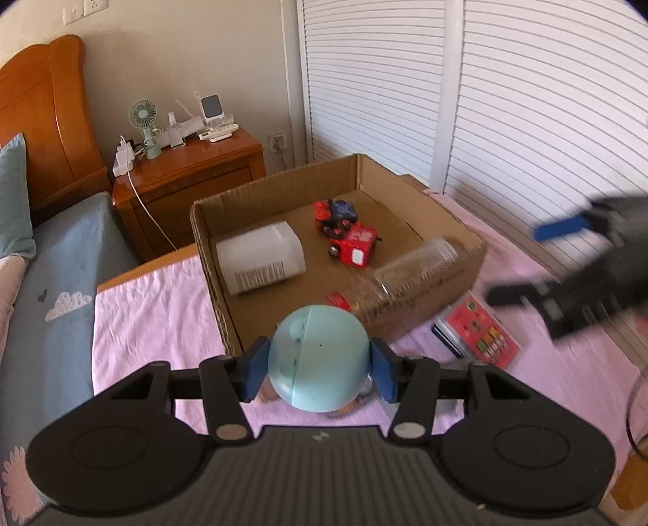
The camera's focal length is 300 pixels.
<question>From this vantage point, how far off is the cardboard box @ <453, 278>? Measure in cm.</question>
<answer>25.5 centimetres</answer>
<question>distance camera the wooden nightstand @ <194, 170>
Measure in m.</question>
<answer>0.762 metres</answer>
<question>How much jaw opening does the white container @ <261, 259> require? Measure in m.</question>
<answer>0.082 metres</answer>
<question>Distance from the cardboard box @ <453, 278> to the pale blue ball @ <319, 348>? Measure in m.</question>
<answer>0.172 metres</answer>
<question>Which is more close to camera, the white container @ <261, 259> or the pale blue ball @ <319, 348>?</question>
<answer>the pale blue ball</answer>
